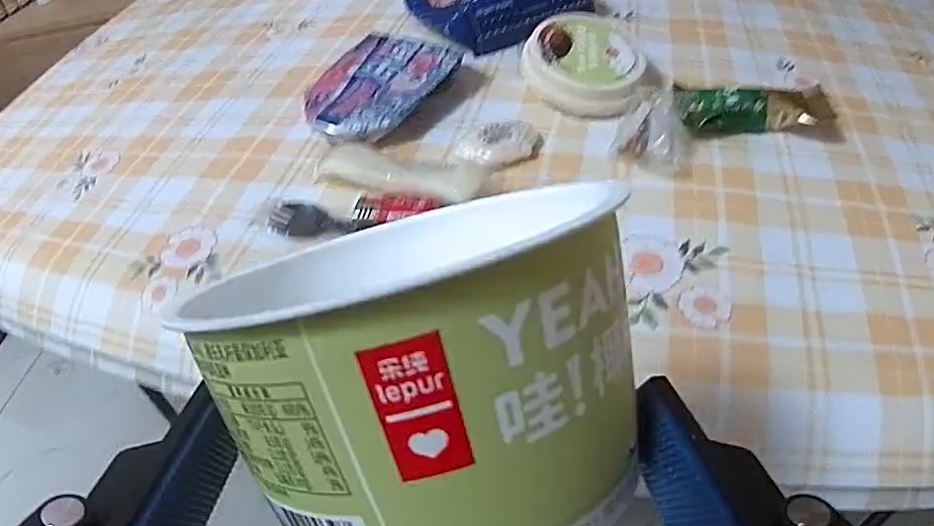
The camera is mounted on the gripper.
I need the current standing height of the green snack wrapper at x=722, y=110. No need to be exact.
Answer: approximately 23 millimetres
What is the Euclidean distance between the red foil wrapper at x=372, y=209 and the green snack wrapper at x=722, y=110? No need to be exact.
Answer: approximately 224 millimetres
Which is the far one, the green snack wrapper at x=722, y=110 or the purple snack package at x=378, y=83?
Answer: the purple snack package
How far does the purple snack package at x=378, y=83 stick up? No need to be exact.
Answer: approximately 30 millimetres
